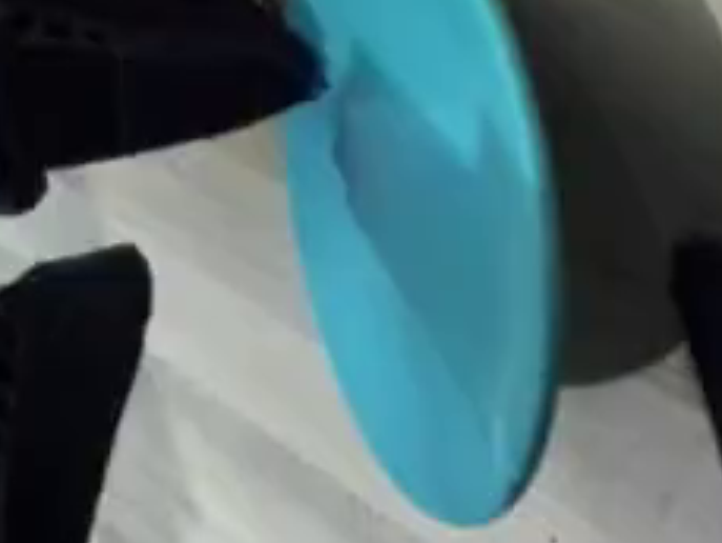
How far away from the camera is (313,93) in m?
0.23

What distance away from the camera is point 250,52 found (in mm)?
221

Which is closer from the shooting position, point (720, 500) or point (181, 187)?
point (720, 500)

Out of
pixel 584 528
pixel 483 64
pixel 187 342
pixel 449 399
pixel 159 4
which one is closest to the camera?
pixel 483 64

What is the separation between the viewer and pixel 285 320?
0.30 metres

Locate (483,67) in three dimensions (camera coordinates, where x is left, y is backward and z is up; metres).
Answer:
(-0.018, -0.167, 0.030)

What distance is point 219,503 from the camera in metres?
0.37

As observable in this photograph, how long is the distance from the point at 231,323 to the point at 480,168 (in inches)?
6.15

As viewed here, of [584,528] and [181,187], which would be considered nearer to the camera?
[584,528]

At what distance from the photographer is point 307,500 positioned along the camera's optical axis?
337mm

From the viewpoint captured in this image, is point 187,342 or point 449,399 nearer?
point 449,399

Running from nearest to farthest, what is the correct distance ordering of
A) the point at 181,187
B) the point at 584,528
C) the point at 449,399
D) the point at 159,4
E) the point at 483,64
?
the point at 483,64, the point at 449,399, the point at 159,4, the point at 584,528, the point at 181,187

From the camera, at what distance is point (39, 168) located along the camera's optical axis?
209 millimetres

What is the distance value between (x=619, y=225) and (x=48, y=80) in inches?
4.20

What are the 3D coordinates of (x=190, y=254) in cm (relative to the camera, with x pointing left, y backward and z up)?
(4.6, -31.6, 0.5)

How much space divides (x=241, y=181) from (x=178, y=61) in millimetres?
73

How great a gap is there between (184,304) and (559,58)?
0.16 metres

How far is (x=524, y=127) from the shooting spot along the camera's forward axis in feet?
0.53

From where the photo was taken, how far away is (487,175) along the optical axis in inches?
6.84

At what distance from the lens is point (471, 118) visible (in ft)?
0.57

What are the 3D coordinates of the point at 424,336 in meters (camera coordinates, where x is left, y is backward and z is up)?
(-0.011, -0.210, -0.012)

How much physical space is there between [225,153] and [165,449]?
13.5cm

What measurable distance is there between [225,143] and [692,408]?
0.419 feet
